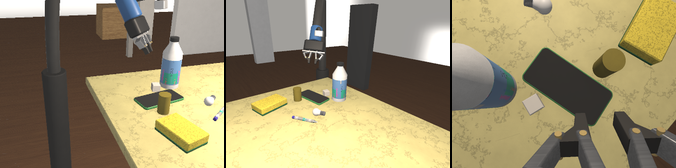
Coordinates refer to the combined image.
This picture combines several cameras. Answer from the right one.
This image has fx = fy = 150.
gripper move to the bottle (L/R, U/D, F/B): left: 10.5 cm, up: 1.8 cm, forward: 3.4 cm
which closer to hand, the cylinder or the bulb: the cylinder
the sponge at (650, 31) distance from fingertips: 22.5 cm
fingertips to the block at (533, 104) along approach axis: 11.0 cm
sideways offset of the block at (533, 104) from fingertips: left: 7.4 cm
